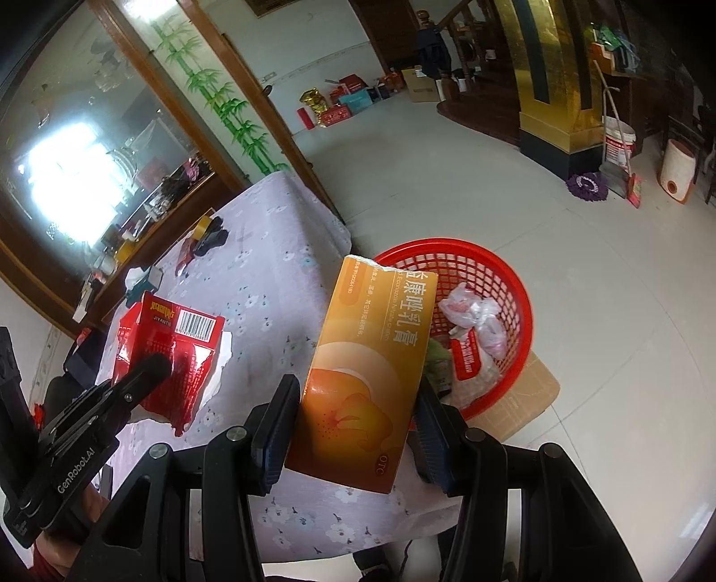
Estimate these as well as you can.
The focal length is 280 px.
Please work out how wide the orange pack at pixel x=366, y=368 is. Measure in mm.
roughly 44 mm

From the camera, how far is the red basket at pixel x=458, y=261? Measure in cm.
About 29.5 cm from the camera.

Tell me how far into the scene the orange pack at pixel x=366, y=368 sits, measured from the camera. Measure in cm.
The orange pack at pixel x=366, y=368 sits about 10.7 cm away.

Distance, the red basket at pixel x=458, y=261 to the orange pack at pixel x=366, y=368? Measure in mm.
It's about 235 mm.

